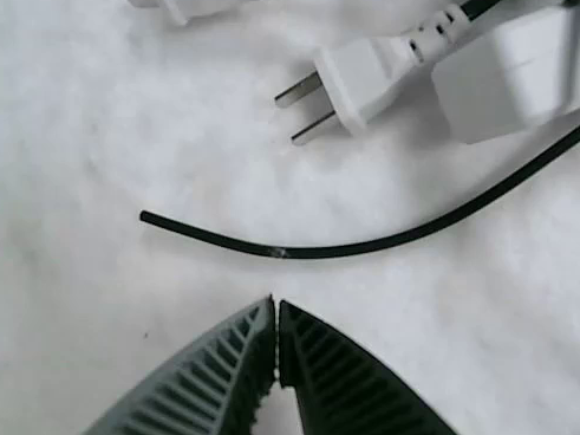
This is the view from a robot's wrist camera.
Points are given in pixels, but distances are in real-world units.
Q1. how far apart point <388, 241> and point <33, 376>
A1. ~9.9 cm

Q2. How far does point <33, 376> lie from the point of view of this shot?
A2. Point <33, 376> sits about 14.3 cm away.

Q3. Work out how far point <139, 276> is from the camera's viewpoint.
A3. 14.0 cm.

